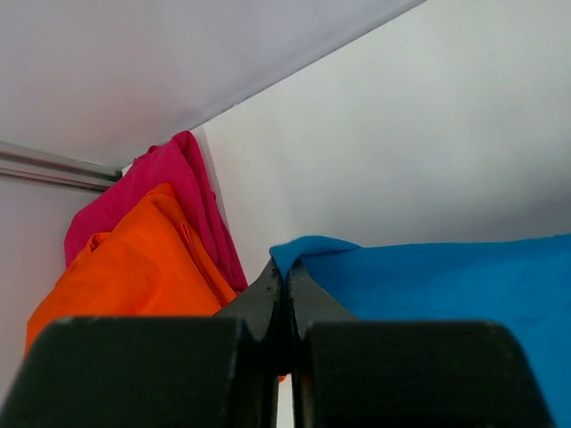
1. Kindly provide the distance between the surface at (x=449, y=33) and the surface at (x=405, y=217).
16 centimeters.
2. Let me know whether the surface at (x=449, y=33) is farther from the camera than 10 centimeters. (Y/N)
Y.
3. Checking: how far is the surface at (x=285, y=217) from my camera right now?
34 centimeters.
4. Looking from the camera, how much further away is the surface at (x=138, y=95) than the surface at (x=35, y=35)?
9 centimeters.
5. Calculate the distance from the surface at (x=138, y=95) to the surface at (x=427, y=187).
29 centimeters.
